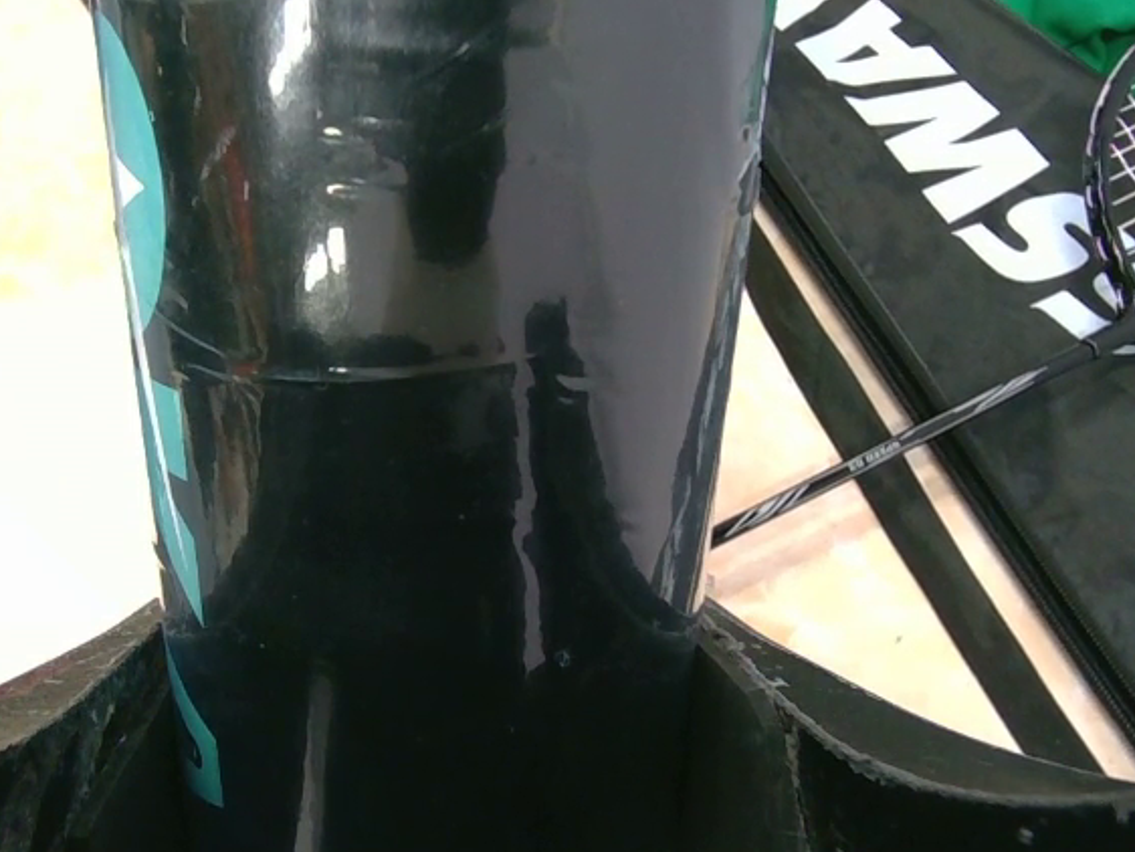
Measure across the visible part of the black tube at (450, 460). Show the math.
Real size: about 5.5 cm
Edges: (150, 460), (715, 460)
Size in the image = 715 - 150 = 565 px
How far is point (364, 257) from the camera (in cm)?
6.8
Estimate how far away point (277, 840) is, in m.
0.092
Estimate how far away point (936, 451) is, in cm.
31.8
